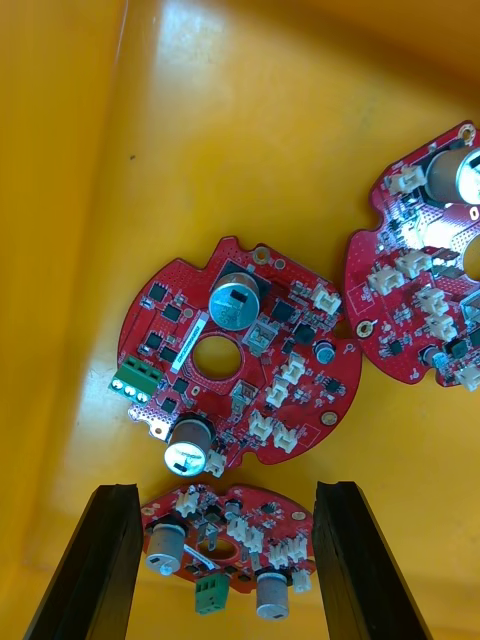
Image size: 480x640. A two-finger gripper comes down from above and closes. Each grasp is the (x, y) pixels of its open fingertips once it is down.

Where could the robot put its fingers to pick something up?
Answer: [[251, 359], [317, 393]]

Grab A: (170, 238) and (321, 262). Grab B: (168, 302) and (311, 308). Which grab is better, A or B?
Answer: B

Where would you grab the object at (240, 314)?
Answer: [[185, 281], [291, 308]]

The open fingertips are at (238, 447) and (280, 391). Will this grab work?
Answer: No

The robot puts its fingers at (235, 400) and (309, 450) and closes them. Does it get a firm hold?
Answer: Yes

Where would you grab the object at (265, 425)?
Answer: [[230, 400], [313, 452]]

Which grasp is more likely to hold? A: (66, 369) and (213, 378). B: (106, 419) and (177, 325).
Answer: B

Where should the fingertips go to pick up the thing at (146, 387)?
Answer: [[123, 403], [156, 344]]

